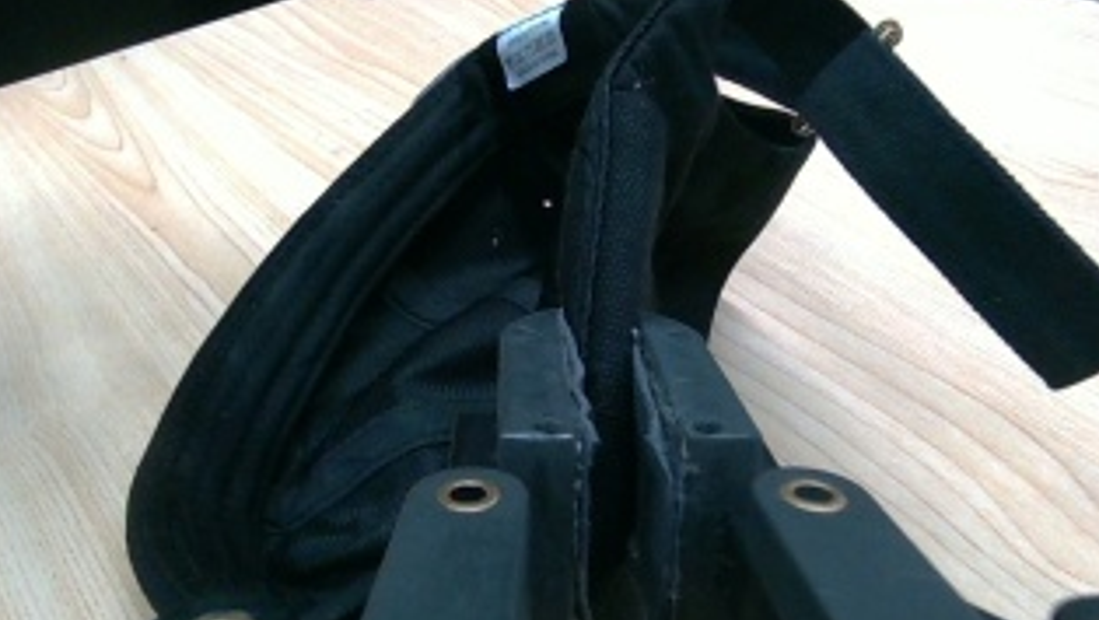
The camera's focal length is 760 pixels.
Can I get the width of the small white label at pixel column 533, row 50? 2.0cm
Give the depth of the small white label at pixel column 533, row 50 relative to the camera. 22.3cm
